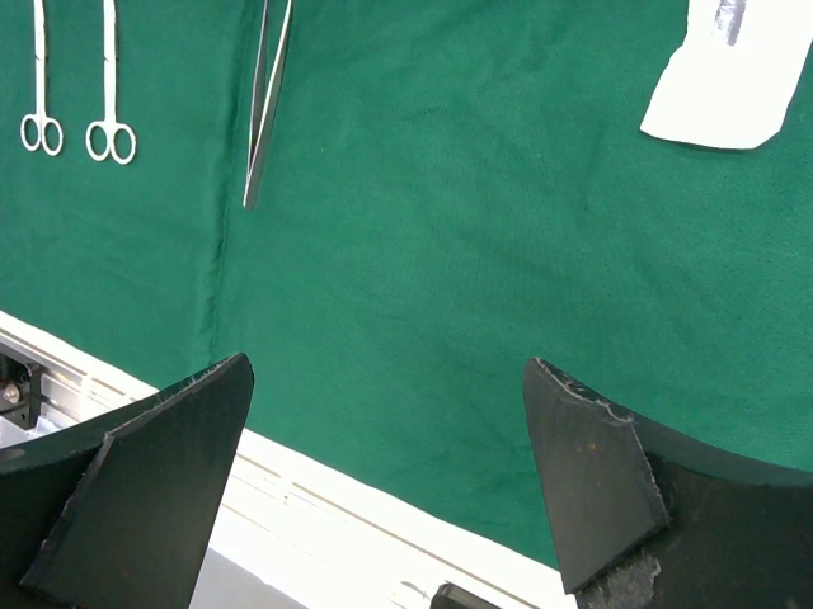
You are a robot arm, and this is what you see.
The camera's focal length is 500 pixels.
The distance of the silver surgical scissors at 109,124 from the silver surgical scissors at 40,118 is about 8 cm.
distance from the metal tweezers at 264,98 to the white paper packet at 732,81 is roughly 25 cm
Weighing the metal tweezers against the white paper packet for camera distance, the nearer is the white paper packet.
